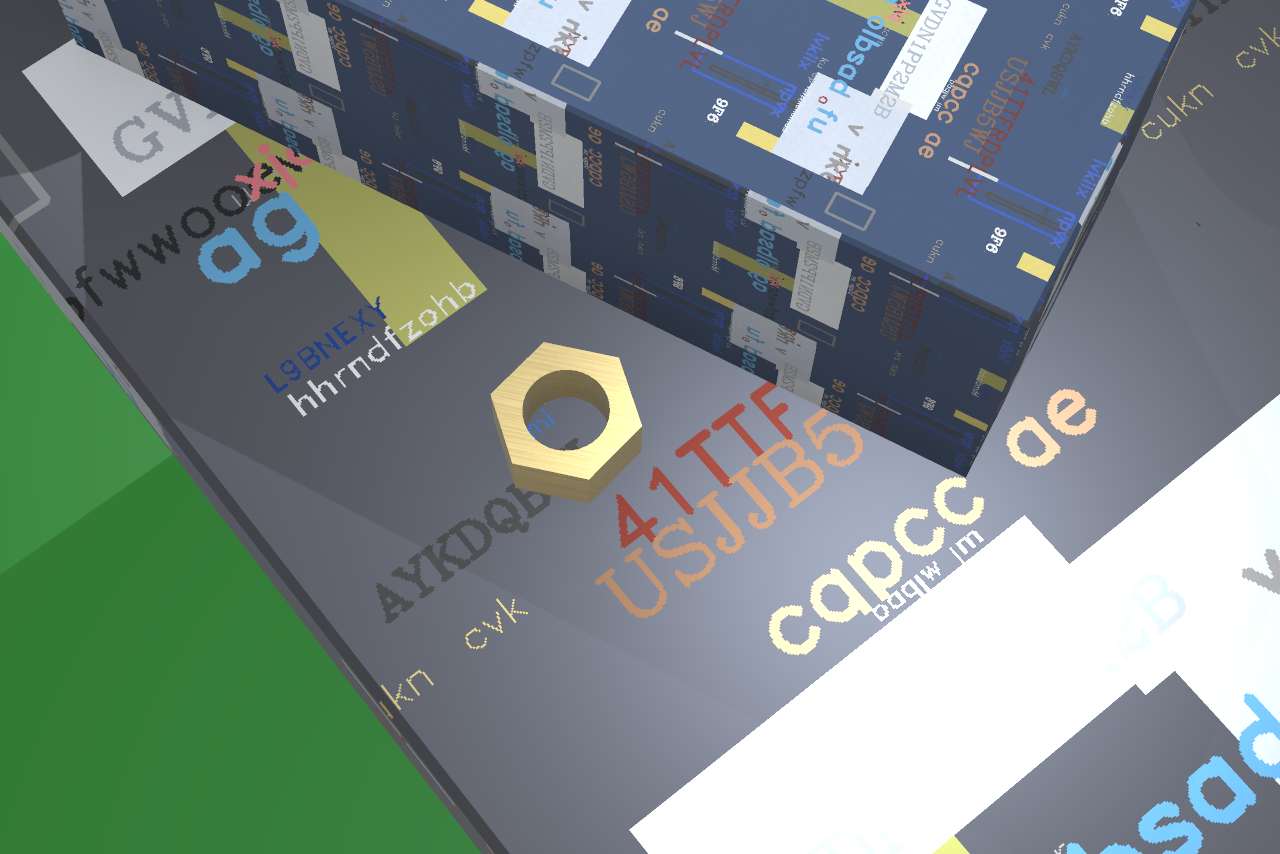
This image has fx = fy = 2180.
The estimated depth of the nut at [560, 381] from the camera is 42 centimeters.
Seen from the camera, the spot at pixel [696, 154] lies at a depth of 37 centimeters.
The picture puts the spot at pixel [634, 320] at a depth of 44 centimeters.
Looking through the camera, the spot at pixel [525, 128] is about 39 centimeters away.
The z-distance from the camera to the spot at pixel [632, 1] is 38 centimeters.
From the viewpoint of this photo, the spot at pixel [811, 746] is 40 centimeters away.
